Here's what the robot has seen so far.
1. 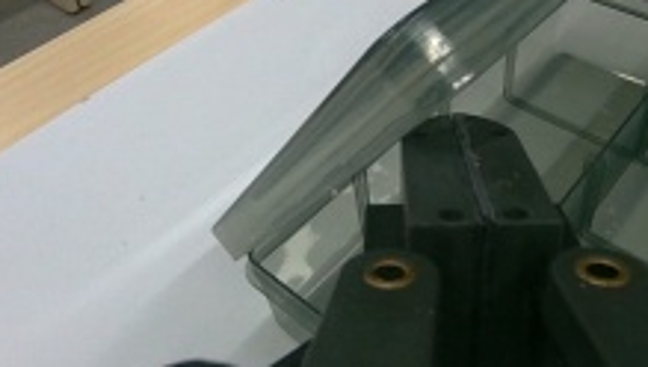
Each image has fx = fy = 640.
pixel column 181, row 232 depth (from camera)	0.260 m.
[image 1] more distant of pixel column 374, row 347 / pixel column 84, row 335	Pixel column 84, row 335.
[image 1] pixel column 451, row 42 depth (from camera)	0.089 m.
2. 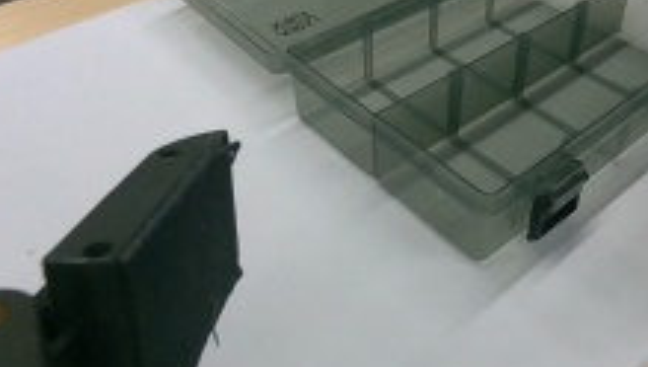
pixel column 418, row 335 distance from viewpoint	0.234 m.
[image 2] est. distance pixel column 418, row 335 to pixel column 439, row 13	0.193 m.
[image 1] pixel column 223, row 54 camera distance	0.338 m.
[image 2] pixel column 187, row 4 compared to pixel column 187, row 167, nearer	Pixel column 187, row 167.
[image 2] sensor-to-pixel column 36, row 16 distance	0.451 m.
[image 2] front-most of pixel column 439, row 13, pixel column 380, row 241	Pixel column 380, row 241.
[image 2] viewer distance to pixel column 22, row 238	0.280 m.
